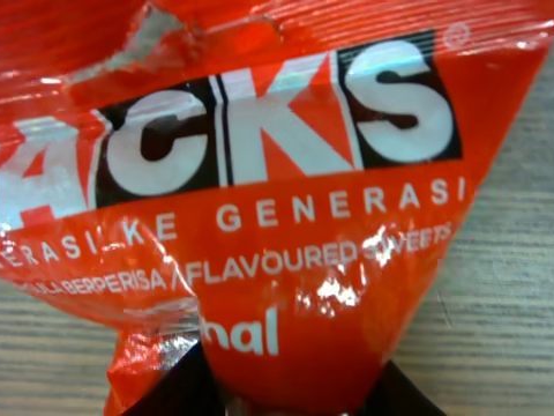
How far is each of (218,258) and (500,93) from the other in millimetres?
64

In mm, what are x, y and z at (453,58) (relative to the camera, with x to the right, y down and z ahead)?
(35, -30, 74)

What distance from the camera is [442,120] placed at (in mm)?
68

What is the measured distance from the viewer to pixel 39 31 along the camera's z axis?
8.3cm

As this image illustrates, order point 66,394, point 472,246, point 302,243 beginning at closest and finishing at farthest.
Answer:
point 302,243 → point 472,246 → point 66,394

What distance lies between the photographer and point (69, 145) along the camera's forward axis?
0.268 ft

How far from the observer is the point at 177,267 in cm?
6.9

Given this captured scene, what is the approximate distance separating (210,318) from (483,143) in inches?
2.36

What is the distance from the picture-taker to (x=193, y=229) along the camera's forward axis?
69 mm

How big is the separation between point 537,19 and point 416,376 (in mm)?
112

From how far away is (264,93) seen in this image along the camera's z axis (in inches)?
3.04

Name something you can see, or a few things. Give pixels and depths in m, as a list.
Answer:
- red snack packet [267, 173]: 0.068 m

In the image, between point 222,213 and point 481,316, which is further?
point 481,316

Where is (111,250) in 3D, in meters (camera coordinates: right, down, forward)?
(-0.032, 0.008, 0.073)

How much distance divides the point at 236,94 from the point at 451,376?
0.388ft

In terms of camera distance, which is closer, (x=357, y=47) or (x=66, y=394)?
(x=357, y=47)

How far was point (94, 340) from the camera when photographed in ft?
0.438

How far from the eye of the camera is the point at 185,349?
0.098 m
